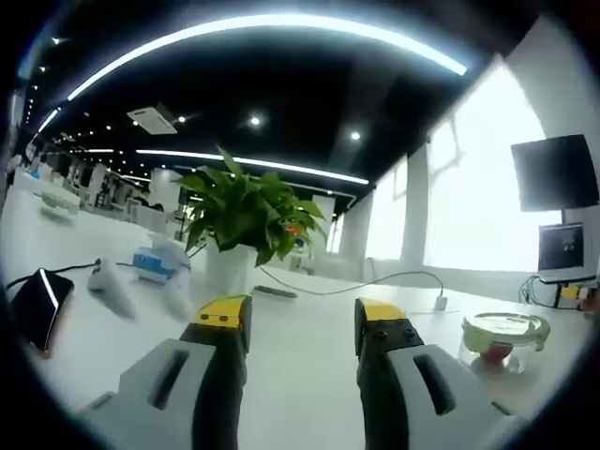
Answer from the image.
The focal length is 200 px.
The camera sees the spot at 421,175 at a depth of 2472 mm.
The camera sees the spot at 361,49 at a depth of 1537 mm.
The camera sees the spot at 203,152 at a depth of 4236 mm.
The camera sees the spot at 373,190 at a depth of 4689 mm.
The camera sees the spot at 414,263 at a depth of 2229 mm.
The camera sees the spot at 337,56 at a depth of 1718 mm.
